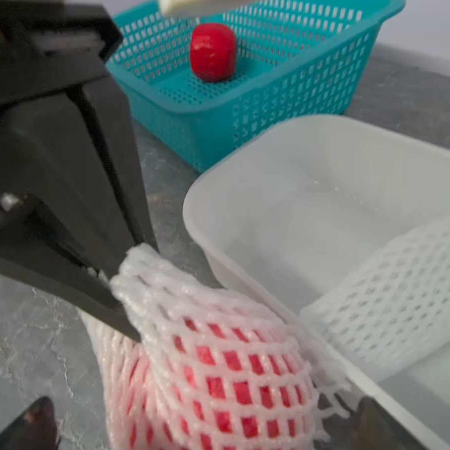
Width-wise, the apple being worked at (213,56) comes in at 0.063 m.
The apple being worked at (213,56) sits 0.459 m from the camera.
